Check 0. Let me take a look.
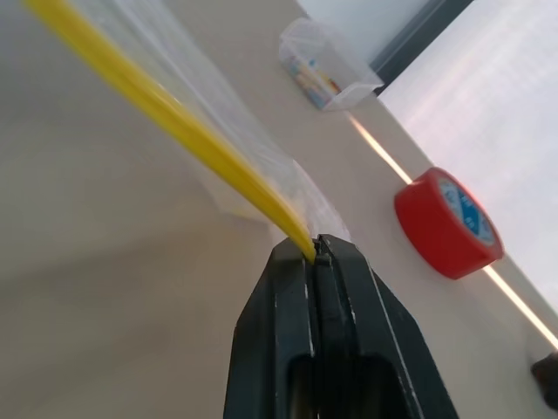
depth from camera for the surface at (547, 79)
58.0 centimetres
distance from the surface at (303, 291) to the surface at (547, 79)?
73.0 centimetres
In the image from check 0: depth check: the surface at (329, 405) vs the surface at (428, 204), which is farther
the surface at (428, 204)
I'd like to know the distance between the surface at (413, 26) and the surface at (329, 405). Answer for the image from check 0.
79.6 centimetres
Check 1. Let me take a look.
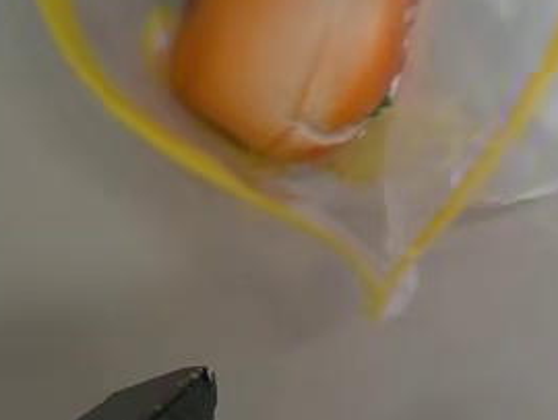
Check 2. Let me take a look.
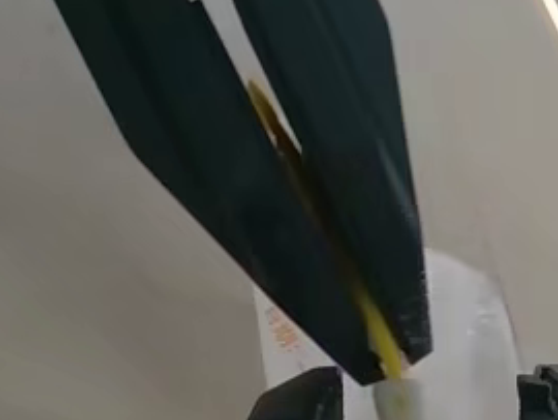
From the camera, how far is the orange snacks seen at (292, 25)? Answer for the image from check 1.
14.9 centimetres
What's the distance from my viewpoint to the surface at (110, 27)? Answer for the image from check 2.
10.1 centimetres
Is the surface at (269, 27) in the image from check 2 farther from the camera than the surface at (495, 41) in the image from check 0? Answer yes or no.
no
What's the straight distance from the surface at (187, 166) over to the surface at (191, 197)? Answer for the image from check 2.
0.4 centimetres
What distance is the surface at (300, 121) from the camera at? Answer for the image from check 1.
15.4 centimetres
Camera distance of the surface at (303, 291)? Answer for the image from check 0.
6.7 centimetres
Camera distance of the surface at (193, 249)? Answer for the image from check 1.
14.9 centimetres
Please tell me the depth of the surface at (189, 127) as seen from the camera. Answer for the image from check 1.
16.6 centimetres
